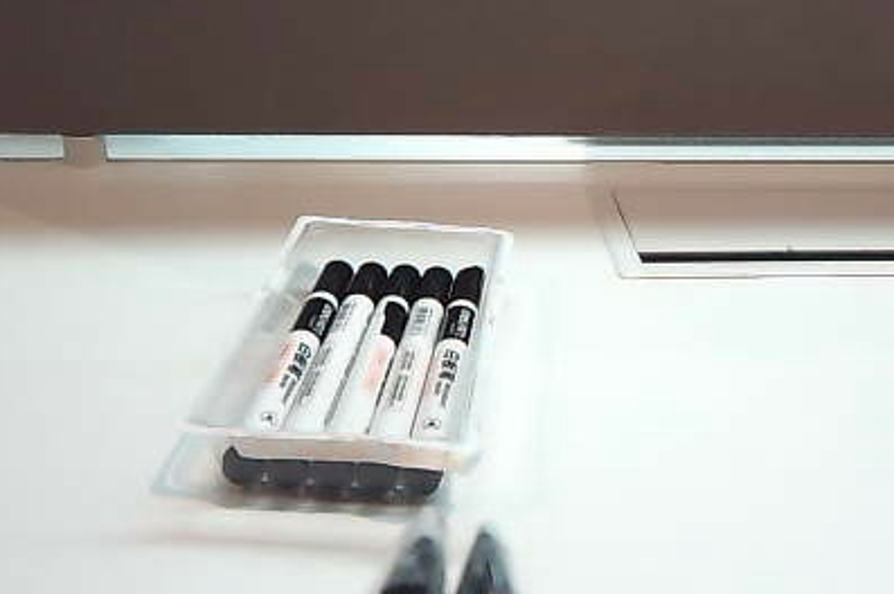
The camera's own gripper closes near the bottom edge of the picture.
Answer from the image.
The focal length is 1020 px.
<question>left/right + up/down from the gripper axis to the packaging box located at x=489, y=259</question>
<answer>left: 2.4 cm, down: 20.1 cm</answer>
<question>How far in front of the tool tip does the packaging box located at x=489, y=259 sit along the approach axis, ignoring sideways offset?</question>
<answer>34.5 cm</answer>
